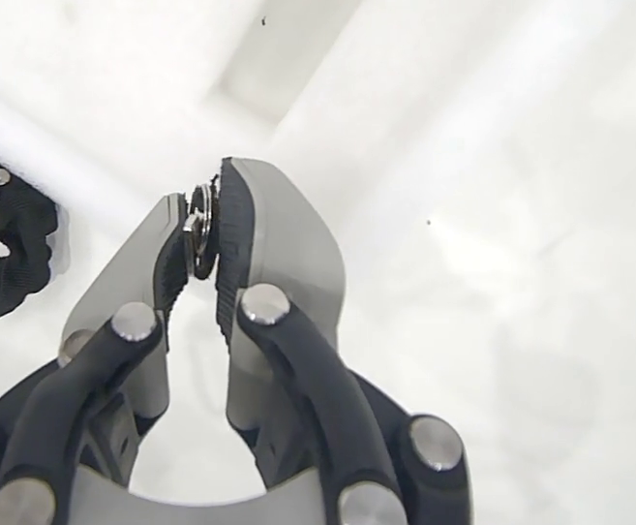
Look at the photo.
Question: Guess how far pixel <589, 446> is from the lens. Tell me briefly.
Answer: I'd say 23.6cm.

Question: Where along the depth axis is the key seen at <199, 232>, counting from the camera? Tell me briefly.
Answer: Roughly 11.2cm from the viewpoint.

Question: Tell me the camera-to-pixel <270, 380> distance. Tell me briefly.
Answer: It's about 8.3cm away.

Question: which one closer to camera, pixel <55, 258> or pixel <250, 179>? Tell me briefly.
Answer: Closer: pixel <250, 179>

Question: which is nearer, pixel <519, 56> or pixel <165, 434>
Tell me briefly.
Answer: Pixel <519, 56> sits closer.

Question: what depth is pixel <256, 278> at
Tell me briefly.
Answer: 9.0cm, roughly.

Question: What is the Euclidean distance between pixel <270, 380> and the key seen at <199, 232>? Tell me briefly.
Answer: Roughly 4.5cm.

